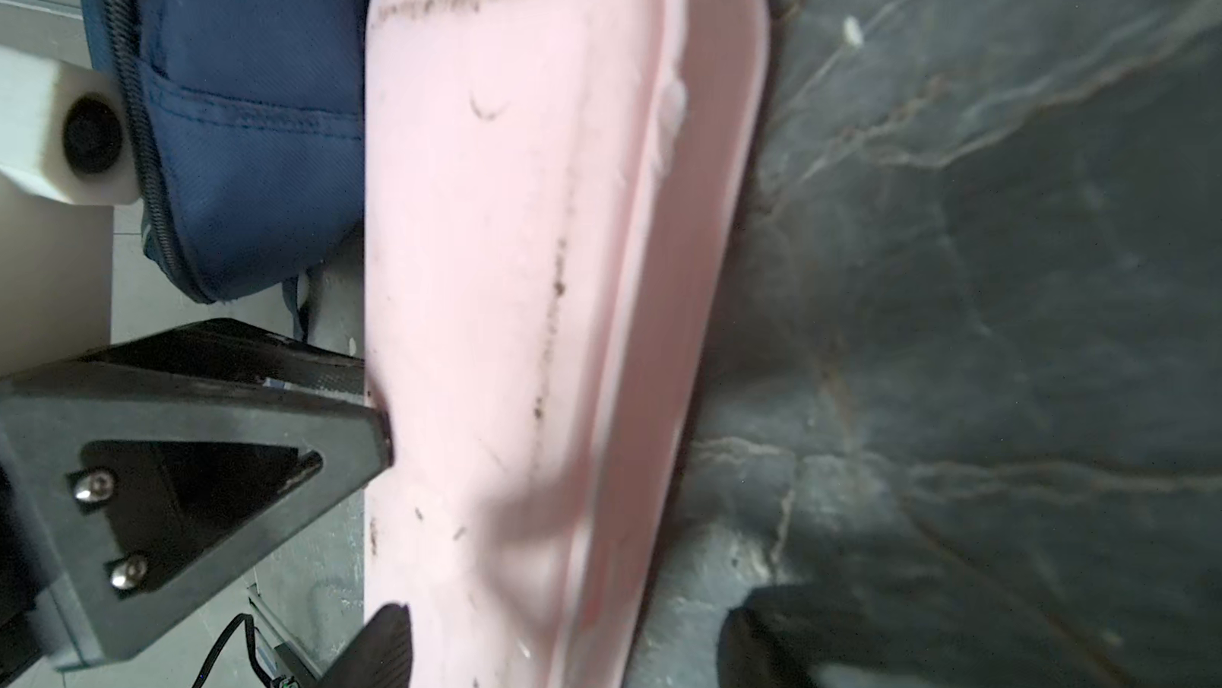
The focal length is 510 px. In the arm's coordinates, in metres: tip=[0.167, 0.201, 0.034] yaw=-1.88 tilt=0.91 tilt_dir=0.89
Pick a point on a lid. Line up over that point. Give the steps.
Lid: pixel (502, 278)
Where the gripper would land: (577, 622)
Gap right in the image ≈ -0.014 m
Gap up in the image ≈ 0.060 m
Image right, in the arm's axes = (cos(yaw), sin(yaw)) = (cos(-1.88), sin(-1.88)) = (-0.304, -0.953)
Image up, in the arm's axes = (-sin(yaw), cos(yaw)) = (0.953, -0.304)
Move = gap right × image right + gap up × image up = -0.014 × (-0.304, -0.953) + 0.060 × (0.953, -0.304) = (0.061, -0.005) m
Goal = tip + move = (0.167, 0.201) + (0.061, -0.005) = (0.228, 0.196) m
Length of the move = √(0.061² + (-0.005)²) = 0.061 m
Lined up before moving (within 0.02 m)? 0.061 ≥ 0.02, so no
